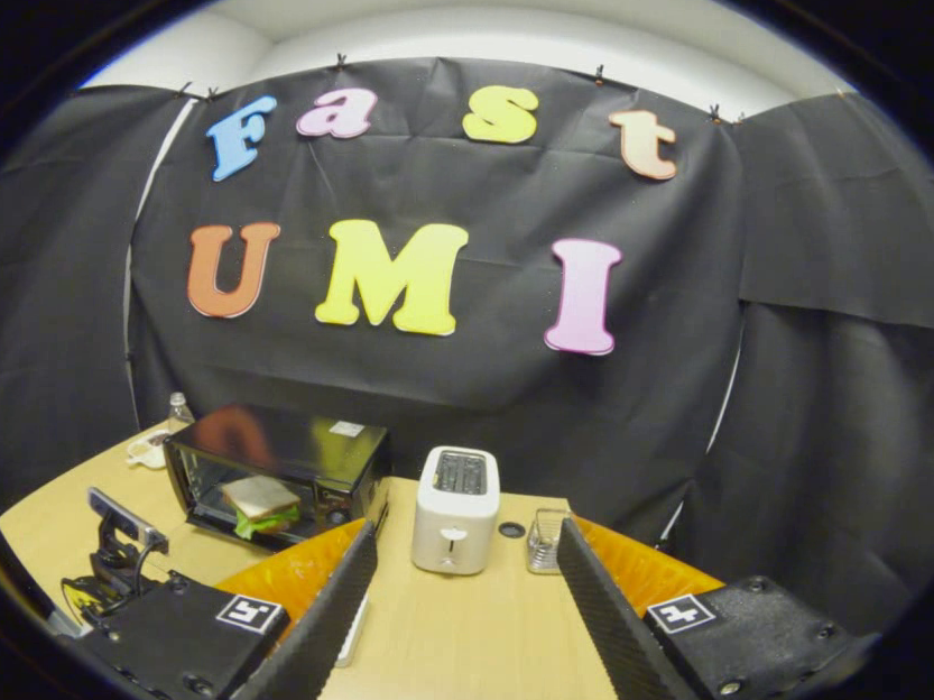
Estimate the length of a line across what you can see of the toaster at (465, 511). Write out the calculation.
Physical size: about 11.0 cm
Edge pixels: (416, 507), (497, 515)
Size in the image = sqrt((497 - 416)^2 + (515 - 507)^2) = 81 px
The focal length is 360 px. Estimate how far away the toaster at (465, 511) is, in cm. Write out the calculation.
Depth = focal length * physical size / size in the image = 360 * 11.0 / 81 = 48.9 cm
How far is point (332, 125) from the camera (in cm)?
68.9
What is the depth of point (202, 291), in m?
0.763
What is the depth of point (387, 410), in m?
0.799
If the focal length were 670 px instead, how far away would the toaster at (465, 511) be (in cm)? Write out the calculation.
Depth = focal length * physical size / size in the image = 670 * 11.0 / 81 = 91.0 cm
